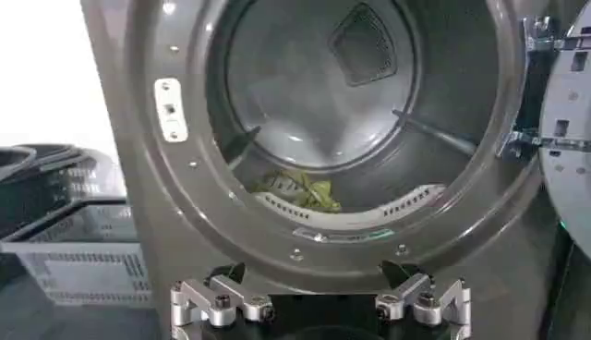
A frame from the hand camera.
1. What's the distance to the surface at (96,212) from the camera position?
0.080 m
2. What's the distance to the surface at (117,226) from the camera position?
0.081 m
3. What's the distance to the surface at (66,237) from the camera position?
0.073 m
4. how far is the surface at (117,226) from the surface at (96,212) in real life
0.006 m
